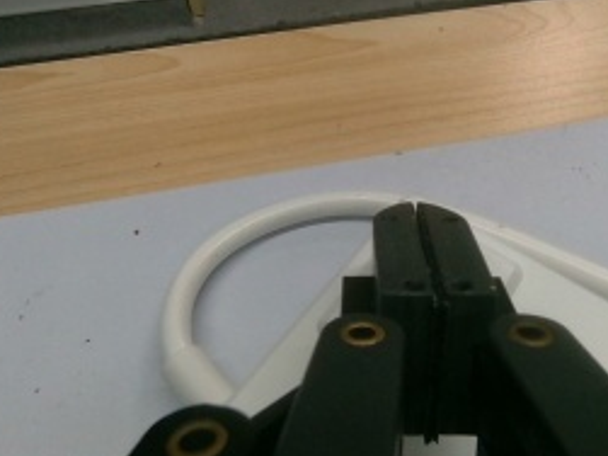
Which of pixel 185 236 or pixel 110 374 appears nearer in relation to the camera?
pixel 110 374

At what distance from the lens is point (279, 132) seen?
20.5 centimetres

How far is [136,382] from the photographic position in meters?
0.132

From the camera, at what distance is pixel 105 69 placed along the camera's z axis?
0.232 meters

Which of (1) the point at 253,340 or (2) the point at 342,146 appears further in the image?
(2) the point at 342,146

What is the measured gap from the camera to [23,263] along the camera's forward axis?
6.04 inches

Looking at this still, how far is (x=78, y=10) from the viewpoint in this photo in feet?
4.116

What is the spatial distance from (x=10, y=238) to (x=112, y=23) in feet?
4.050

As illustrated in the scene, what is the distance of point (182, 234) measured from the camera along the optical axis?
6.08 inches

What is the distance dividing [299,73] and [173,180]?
0.235ft

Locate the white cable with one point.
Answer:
(187,282)

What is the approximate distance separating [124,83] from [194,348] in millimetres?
142

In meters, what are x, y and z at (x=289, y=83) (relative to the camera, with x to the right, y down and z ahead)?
(-0.006, -0.060, 0.220)

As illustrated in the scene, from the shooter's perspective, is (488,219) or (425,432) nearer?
(425,432)

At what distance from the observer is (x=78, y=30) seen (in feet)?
4.057

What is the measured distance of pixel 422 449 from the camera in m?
0.080

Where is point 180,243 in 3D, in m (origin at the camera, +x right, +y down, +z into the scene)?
(-0.034, 0.004, 0.153)

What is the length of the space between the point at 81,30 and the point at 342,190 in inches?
49.99
